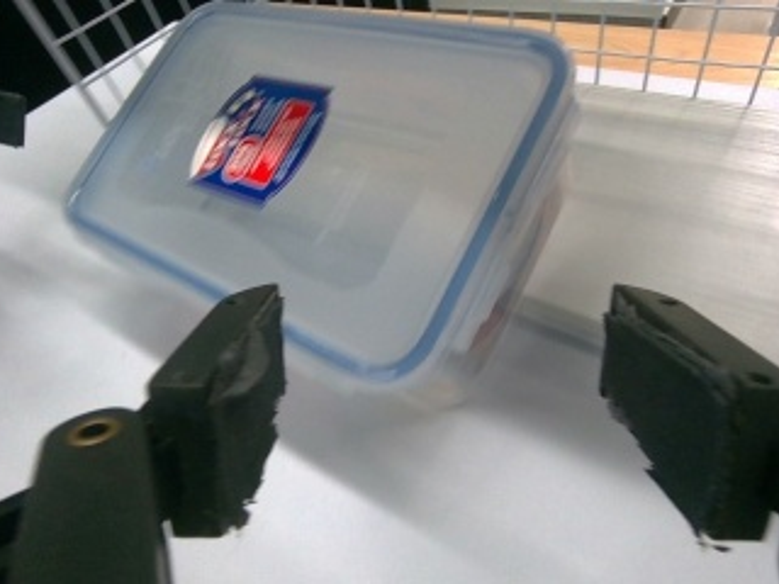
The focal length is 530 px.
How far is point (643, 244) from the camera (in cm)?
21.3
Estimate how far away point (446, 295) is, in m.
0.146
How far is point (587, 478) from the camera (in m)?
0.173
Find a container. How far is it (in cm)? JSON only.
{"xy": [329, 152], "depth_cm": 17.7}
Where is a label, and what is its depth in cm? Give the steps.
Pixel: (261, 135)
Opposite edges: (234, 196), (282, 82)
Size in pixels = √((282 − 234)² + (196 − 82)²) = 124 px
Physical size ≈ 4.7 cm
Distance = focal length × physical size / size in pixels = 530 × 4.7 / 124 = 20.1 cm
